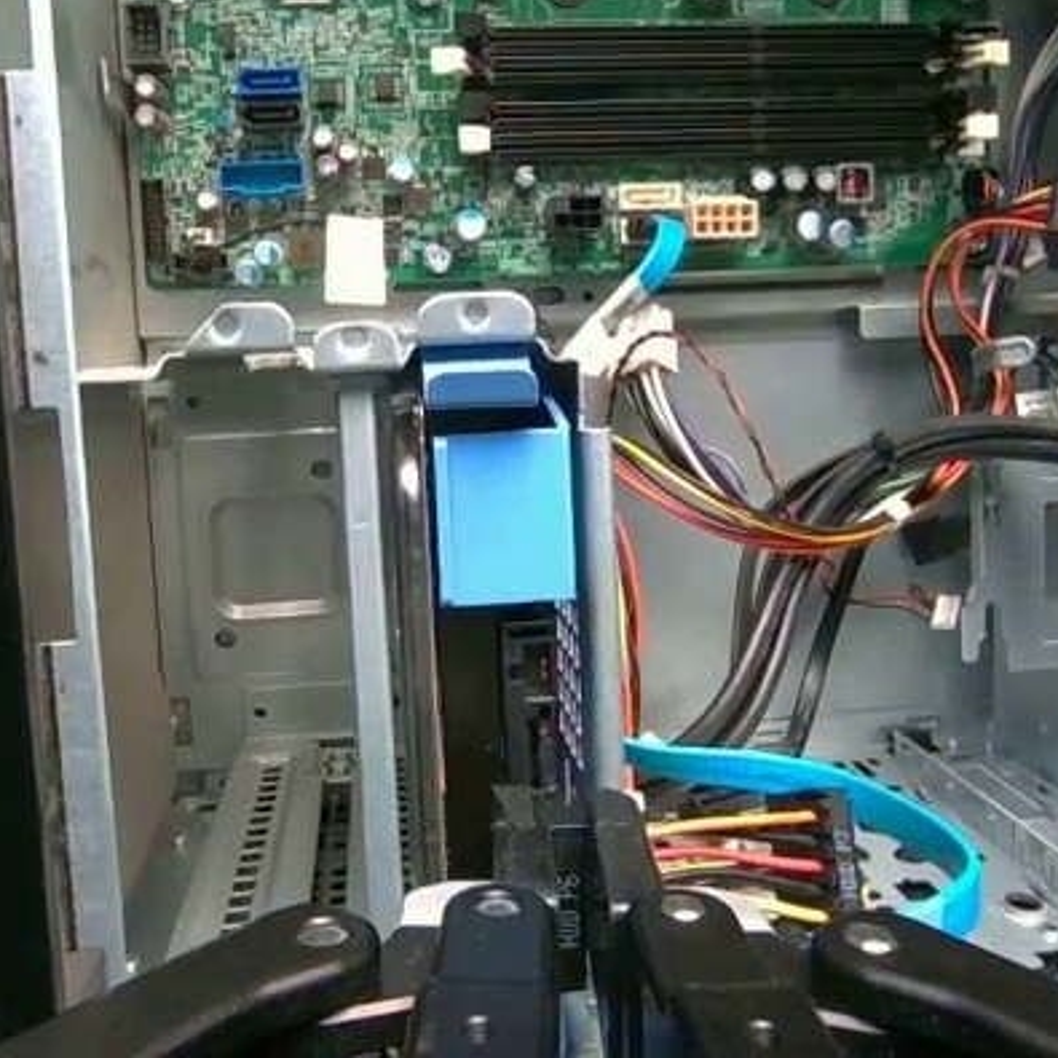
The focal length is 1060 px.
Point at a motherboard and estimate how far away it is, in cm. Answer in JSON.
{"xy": [499, 14], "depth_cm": 30.0}
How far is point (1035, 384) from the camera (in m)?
0.296
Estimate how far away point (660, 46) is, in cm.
30.1
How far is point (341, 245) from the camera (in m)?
0.250
